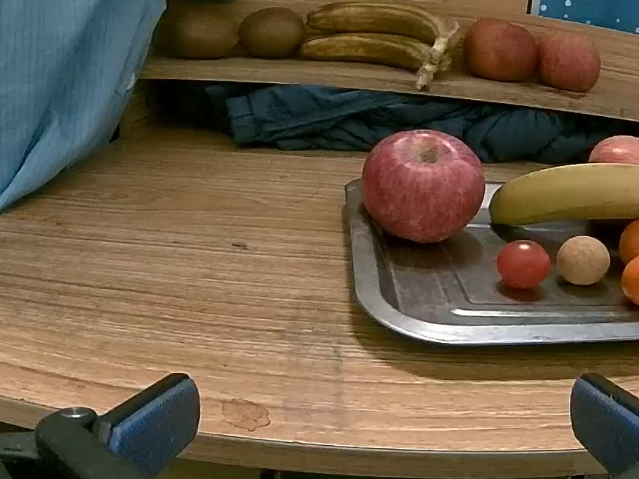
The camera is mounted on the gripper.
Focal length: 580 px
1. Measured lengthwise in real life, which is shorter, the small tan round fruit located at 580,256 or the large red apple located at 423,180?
The small tan round fruit
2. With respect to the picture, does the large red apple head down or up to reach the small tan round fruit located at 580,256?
Down
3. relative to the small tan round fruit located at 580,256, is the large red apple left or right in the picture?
Left
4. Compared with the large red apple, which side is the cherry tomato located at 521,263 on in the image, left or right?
Right
